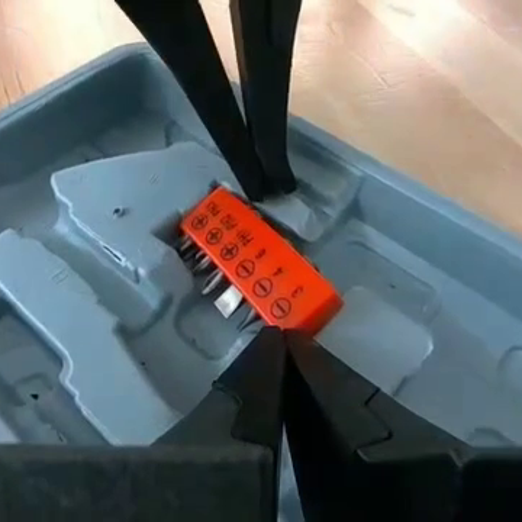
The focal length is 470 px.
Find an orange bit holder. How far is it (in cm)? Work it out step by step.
Position in the image: (258, 271)
Edges: (199, 204), (322, 327)
Apparent size = √((322 - 199)² + (327 - 204)²) = 174 px
Actual size ≈ 4.8 cm
Depth = focal length · actual size / apparent size = 470 · 4.8 / 174 = 13.0 cm
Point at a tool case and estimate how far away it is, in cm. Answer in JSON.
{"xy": [492, 379], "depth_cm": 12.1}
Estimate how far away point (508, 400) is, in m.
0.118
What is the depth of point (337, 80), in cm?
20.3
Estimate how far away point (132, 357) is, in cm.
11.7
